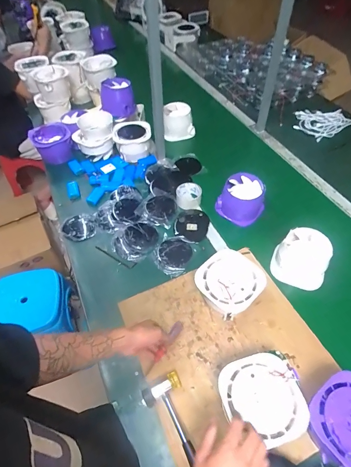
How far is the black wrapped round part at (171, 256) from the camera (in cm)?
83.8
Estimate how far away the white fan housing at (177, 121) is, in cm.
123.3
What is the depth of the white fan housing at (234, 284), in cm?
70.6
